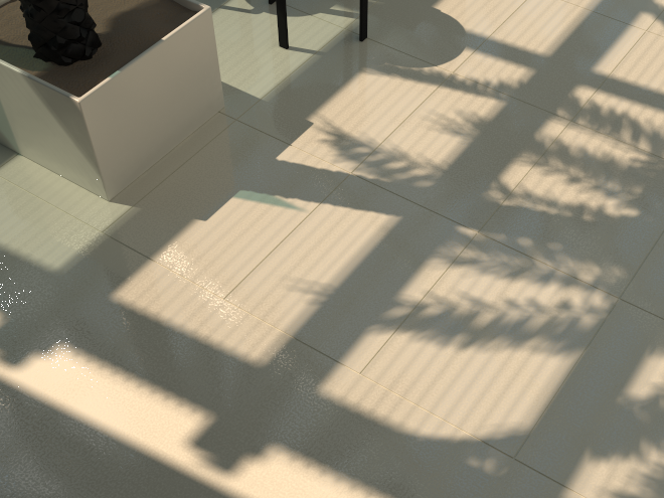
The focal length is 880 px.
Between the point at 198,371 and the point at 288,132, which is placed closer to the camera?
the point at 198,371

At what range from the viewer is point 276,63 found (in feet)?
19.0

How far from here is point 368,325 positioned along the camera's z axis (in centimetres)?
430

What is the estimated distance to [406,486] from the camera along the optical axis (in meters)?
3.67

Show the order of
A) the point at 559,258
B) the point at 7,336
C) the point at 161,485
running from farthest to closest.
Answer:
the point at 559,258
the point at 7,336
the point at 161,485

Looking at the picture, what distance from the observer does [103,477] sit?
3727 millimetres

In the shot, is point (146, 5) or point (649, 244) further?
point (146, 5)

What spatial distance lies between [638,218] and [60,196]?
315cm

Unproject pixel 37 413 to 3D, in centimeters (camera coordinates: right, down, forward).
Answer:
(-133, 75, 396)

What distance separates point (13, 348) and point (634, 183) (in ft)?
11.2

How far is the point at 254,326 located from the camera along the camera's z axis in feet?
14.1

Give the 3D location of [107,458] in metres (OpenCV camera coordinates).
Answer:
(-0.99, 0.91, 3.79)

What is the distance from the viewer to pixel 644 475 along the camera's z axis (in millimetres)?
3685

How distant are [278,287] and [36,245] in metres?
1.30

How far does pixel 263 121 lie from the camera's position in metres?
5.39

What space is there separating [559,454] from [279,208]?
6.68 ft

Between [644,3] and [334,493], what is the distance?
4303mm

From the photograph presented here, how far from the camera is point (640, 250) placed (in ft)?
15.2

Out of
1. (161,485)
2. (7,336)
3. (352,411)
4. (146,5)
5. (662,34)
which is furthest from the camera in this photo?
(662,34)

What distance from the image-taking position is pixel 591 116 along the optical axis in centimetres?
540

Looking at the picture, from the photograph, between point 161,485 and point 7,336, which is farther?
point 7,336

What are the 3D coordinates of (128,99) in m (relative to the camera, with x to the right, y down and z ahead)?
(-1.04, -0.75, 4.74)

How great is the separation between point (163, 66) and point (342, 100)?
3.78 feet
